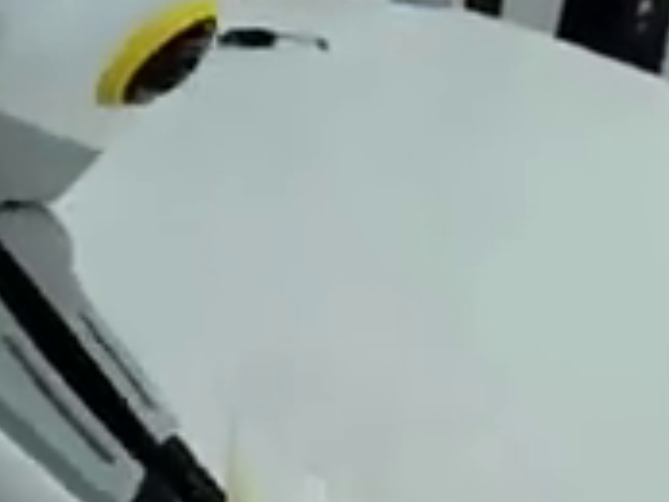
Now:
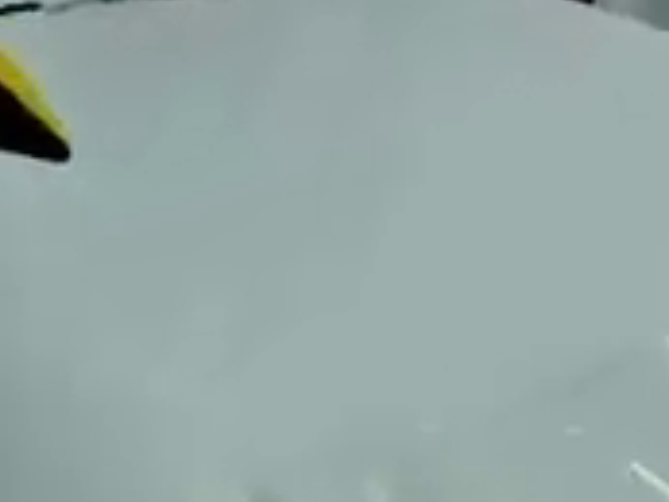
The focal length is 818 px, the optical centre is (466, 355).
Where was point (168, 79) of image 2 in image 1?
[257, 144]
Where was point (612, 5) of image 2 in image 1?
out of view
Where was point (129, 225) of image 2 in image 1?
[230, 316]
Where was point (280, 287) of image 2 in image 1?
[395, 402]
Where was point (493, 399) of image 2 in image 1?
out of view
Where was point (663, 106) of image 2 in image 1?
out of view
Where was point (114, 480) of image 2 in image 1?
out of view
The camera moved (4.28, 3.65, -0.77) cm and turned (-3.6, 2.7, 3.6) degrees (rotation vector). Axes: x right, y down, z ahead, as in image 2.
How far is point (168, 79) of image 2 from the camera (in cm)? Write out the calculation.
In image 1: (257, 144)
Lens distortion: too large to triangulate
Depth ≈ 70.6 cm
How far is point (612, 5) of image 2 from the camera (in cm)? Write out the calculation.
In image 1: out of view, so can't triangulate
Depth ≈ 254.2 cm
